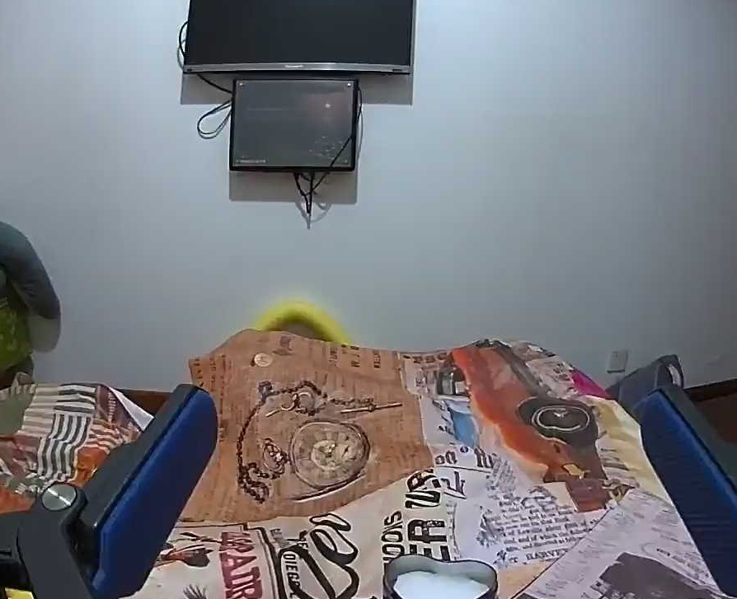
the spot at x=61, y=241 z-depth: 1.57 meters
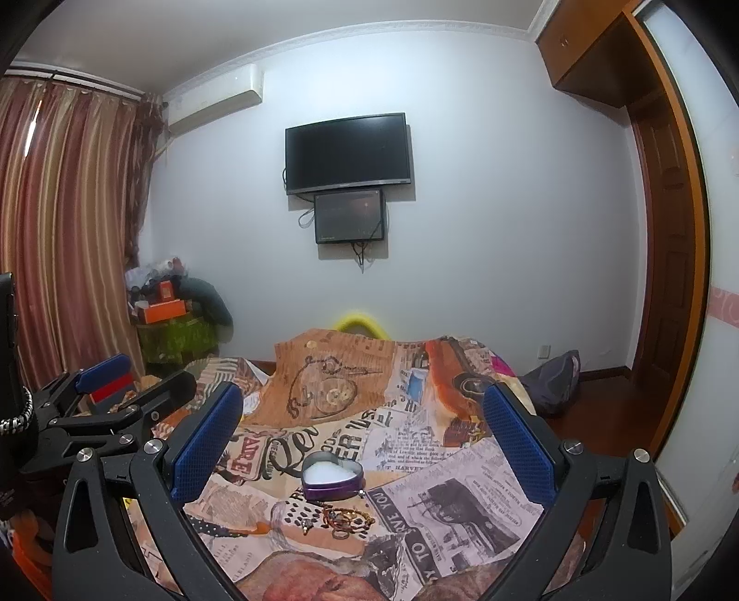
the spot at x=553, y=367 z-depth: 1.37 meters
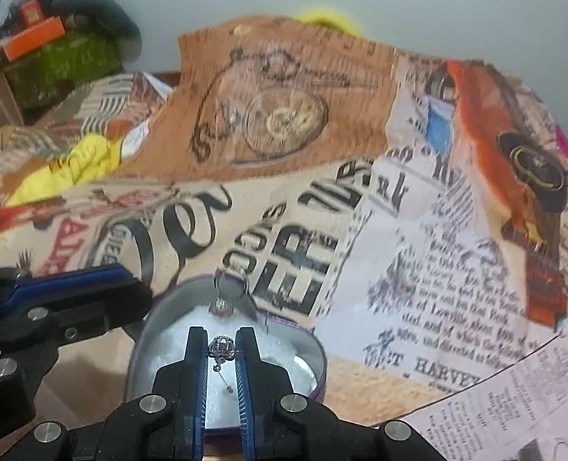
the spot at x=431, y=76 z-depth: 0.58 meters
